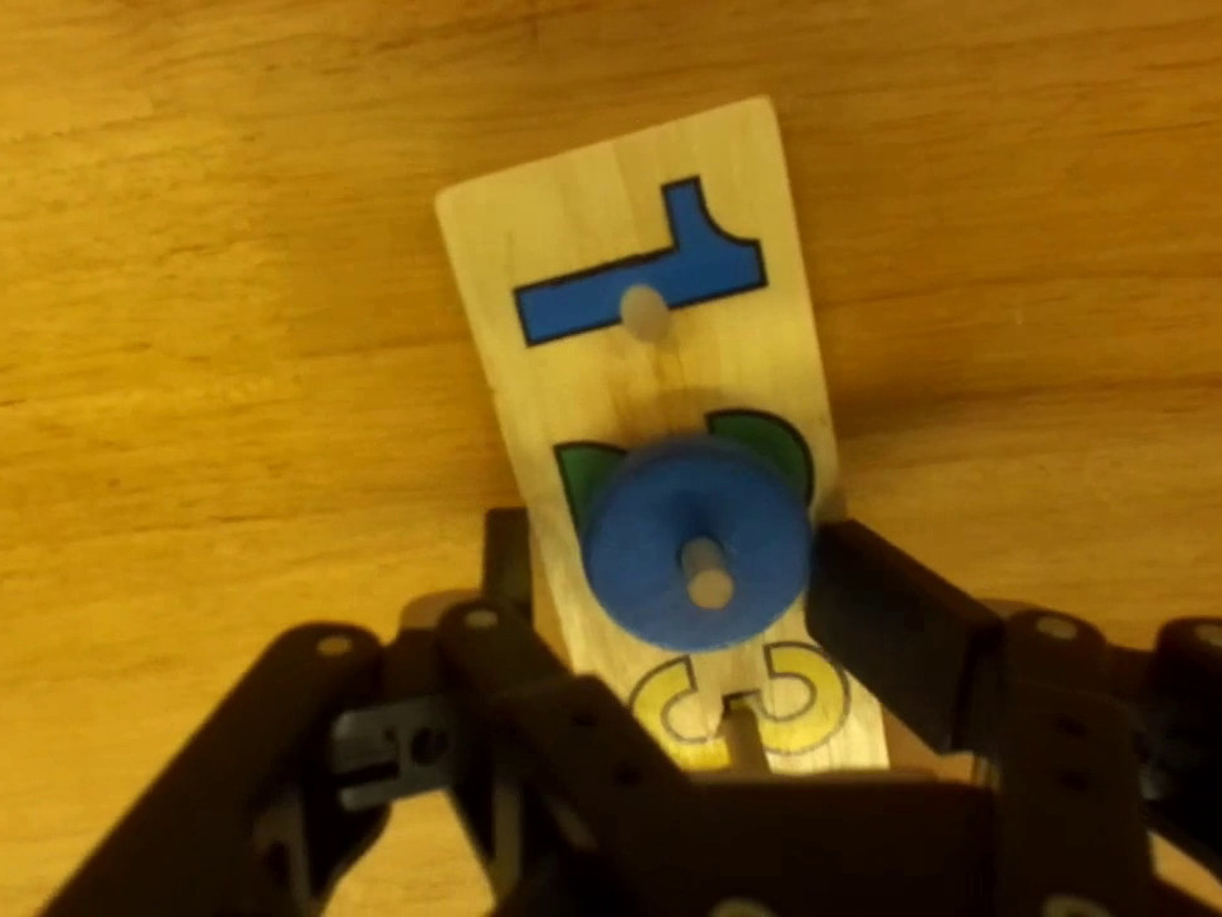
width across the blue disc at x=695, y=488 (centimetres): 3.7
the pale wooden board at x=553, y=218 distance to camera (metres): 0.152
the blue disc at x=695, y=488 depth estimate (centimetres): 15.0
